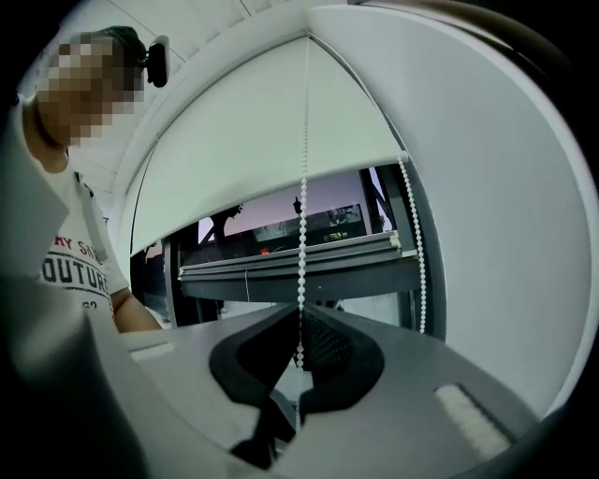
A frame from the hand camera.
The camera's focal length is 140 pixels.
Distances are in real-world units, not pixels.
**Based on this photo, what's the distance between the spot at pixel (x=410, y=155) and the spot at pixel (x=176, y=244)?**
0.862 meters.

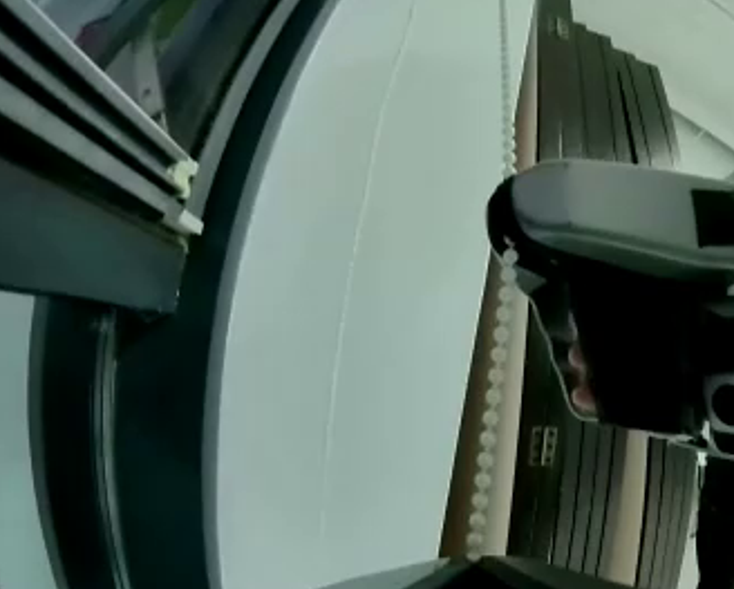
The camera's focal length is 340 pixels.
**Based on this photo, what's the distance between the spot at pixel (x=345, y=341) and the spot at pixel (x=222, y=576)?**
0.297 meters.

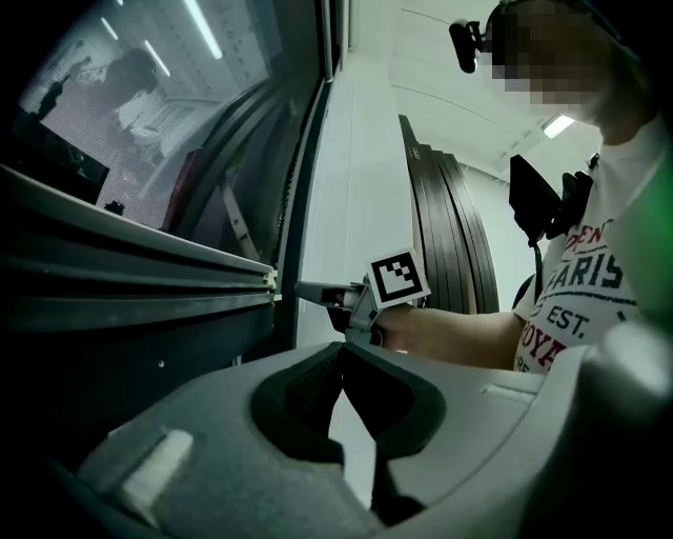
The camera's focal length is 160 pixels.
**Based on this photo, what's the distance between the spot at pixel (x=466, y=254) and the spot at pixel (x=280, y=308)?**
0.645 meters.

